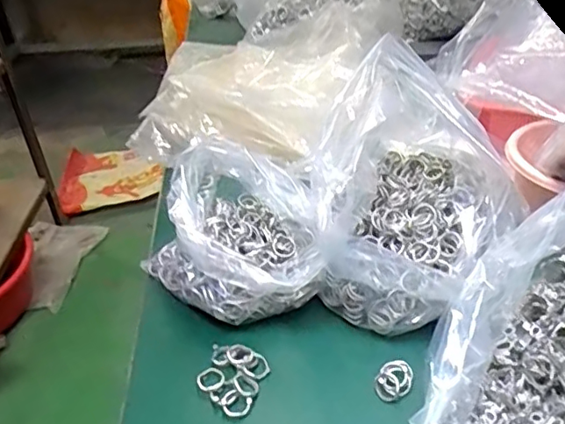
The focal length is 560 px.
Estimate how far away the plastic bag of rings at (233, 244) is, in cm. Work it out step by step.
Edges: (167, 213), (324, 265)
Physical span ≈ 14.3 cm
Span in pixels = sqrt((324 - 167)^2 + (265 - 213)^2) = 165 px
Distance from the camera = focal length * physical span / span in pixels = 560 * 14.3 / 165 = 48.5 cm
